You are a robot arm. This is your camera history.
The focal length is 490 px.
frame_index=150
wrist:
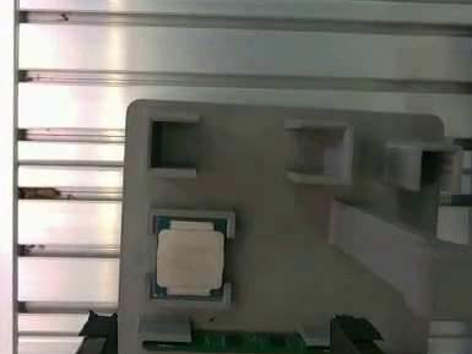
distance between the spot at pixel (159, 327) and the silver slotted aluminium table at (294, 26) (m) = 0.221
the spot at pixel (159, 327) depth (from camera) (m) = 0.320
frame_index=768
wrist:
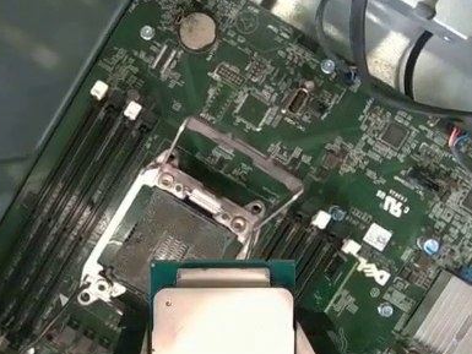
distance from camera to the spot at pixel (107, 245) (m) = 0.276
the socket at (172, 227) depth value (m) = 0.275
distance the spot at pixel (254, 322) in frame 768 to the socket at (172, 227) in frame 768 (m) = 0.131
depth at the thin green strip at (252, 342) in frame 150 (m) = 0.330
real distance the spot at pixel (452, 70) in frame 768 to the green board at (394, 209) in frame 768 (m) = 0.090
